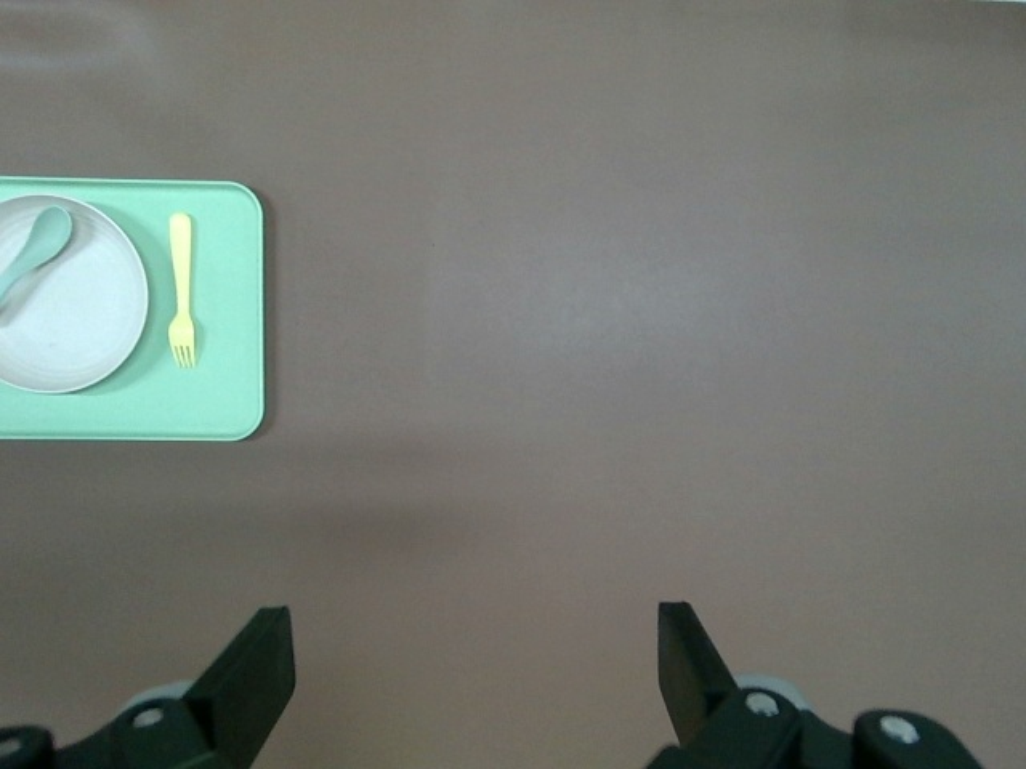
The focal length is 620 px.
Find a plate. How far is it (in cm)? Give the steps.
Pixel: (80, 319)
Endpoints: (74, 199), (74, 390)
Size in pixels = 390 − 199 = 191 px
Real size ≈ 19.2 cm
Distance = focal length × real size / size in pixels = 620 × 19.2 / 191 = 62.3 cm
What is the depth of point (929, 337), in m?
0.664
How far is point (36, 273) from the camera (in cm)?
62.8
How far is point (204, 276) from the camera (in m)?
0.637
